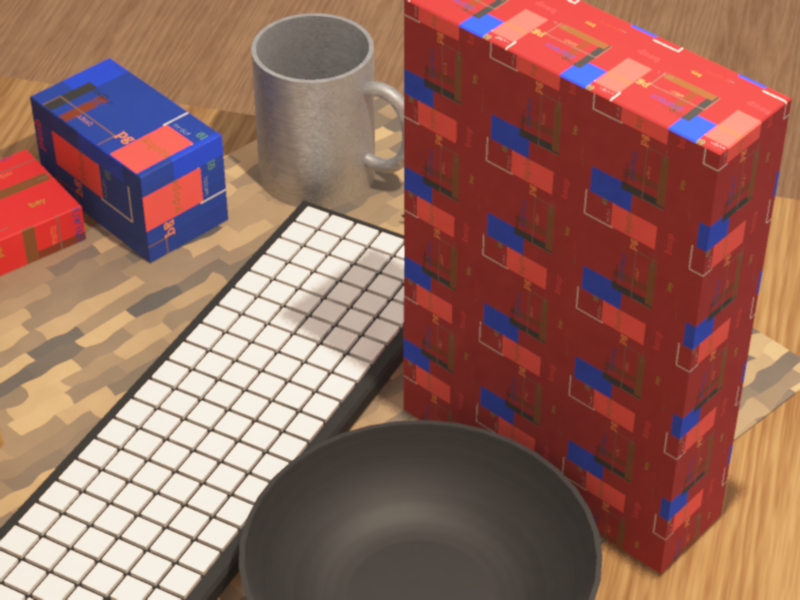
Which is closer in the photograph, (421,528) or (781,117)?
(781,117)

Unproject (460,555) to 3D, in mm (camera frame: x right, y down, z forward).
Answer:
(34, 143, 1049)

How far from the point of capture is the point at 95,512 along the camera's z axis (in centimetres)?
105.6

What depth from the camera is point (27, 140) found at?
134.7 cm

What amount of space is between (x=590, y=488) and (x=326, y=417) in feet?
0.549

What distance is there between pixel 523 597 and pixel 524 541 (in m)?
0.036

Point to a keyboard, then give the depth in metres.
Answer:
(217, 421), 1.113 metres

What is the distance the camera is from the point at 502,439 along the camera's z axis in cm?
106.2

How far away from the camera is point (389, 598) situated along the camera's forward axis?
102.6 centimetres

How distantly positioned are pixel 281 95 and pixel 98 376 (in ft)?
0.728

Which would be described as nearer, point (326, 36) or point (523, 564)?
point (523, 564)

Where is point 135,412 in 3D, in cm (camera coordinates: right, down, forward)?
(-15.8, 6.7, 111.5)

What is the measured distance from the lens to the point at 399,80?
2974 mm

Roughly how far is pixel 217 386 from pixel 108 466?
0.088 metres

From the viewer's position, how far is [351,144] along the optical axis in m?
1.260

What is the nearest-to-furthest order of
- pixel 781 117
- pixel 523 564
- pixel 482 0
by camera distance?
pixel 781 117 → pixel 482 0 → pixel 523 564

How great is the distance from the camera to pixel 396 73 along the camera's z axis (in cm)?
298.9

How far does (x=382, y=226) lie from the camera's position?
1271 millimetres
